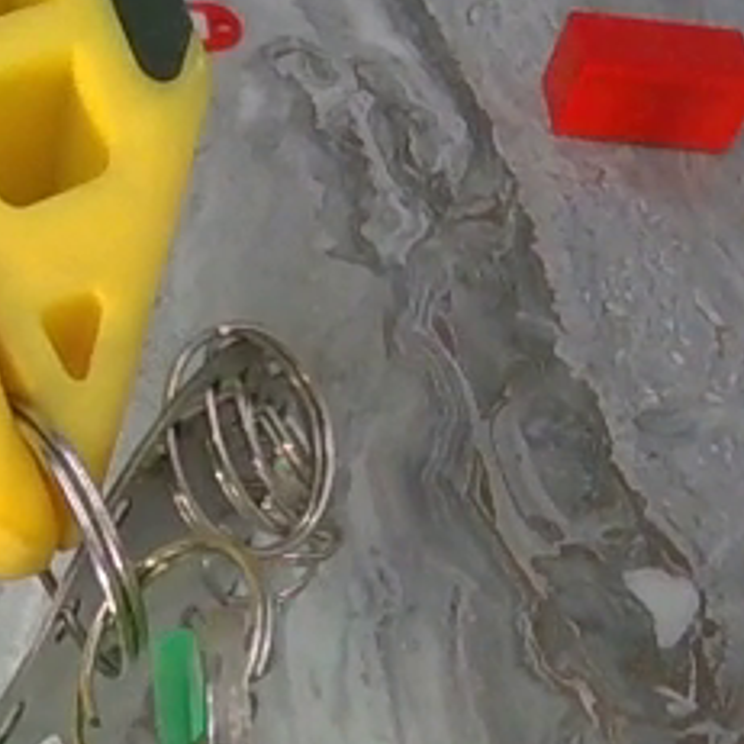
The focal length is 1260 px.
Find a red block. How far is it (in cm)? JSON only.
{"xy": [626, 78], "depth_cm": 39.7}
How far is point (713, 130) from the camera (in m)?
0.410
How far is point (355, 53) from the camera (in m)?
0.430
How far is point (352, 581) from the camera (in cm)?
30.9
